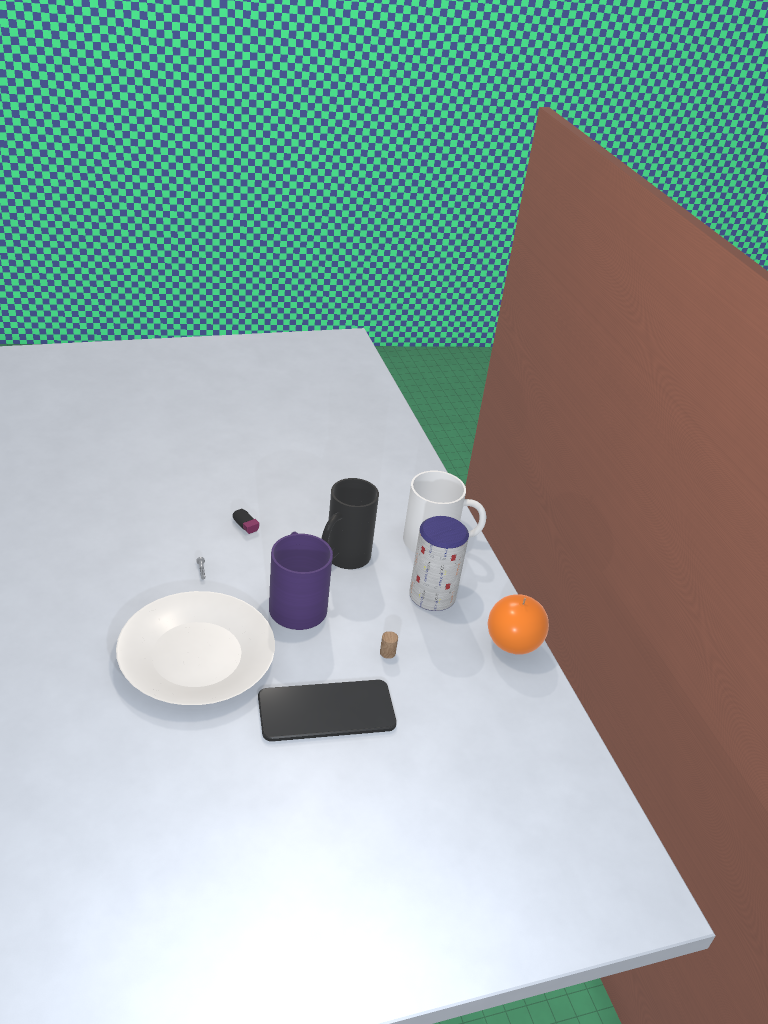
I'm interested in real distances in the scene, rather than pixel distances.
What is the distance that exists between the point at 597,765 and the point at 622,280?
81.6cm

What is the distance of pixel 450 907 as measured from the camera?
1.001 metres

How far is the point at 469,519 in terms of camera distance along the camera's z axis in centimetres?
151.2

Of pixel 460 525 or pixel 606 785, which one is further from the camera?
pixel 460 525

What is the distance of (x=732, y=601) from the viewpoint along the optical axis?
1.405m

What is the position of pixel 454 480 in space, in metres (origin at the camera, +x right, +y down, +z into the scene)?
(0.103, -0.046, 1.427)

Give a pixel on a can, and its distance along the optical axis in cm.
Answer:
[438,563], 128.4 cm

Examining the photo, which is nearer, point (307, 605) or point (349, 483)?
point (307, 605)

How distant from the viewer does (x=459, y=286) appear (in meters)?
3.754

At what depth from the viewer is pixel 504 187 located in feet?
11.597

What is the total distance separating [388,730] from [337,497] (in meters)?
0.359

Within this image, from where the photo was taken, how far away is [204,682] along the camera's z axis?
3.922 feet

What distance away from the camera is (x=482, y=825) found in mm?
1082

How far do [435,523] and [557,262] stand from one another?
2.397 feet

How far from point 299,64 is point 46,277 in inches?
45.14

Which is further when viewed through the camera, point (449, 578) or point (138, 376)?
point (138, 376)

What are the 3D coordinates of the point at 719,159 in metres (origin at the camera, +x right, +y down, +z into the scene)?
(1.244, -1.307, 3.613)

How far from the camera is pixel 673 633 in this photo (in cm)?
155.7
